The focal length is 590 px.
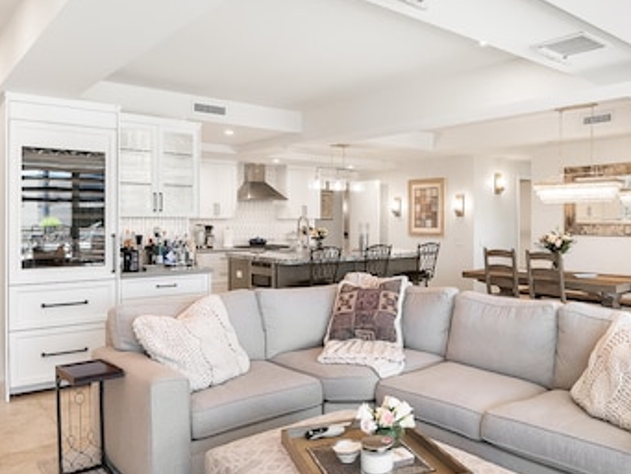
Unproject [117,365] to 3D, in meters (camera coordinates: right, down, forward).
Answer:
(-1.00, 0.66, 3.25)

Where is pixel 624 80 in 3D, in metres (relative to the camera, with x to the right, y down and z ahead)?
(2.21, -1.12, 3.90)

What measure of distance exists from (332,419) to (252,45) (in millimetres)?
2856

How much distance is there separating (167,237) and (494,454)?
4.67 metres

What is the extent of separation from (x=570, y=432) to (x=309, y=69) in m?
3.66

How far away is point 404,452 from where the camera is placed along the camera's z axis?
7.32 feet

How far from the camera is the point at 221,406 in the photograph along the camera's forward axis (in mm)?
3077

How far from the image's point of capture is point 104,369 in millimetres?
3225

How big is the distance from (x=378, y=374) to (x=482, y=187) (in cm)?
629

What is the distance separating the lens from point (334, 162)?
994 centimetres

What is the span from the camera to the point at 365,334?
389 centimetres

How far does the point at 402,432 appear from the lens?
2.24 meters

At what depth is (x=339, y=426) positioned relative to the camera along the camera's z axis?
2549 millimetres

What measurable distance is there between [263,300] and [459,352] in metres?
1.35

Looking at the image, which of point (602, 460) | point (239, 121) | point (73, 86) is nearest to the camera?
point (602, 460)

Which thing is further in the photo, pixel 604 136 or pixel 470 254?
pixel 470 254

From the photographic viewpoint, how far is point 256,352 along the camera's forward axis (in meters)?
3.92

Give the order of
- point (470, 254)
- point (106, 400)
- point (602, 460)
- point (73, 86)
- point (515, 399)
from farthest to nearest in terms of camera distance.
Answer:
point (470, 254) > point (73, 86) > point (106, 400) > point (515, 399) > point (602, 460)

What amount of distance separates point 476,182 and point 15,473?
7.26 metres

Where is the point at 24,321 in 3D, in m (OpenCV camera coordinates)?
(-2.21, 0.64, 4.95)

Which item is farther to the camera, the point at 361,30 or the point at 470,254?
the point at 470,254

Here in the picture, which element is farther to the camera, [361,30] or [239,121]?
[239,121]

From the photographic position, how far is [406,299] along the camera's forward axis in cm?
412
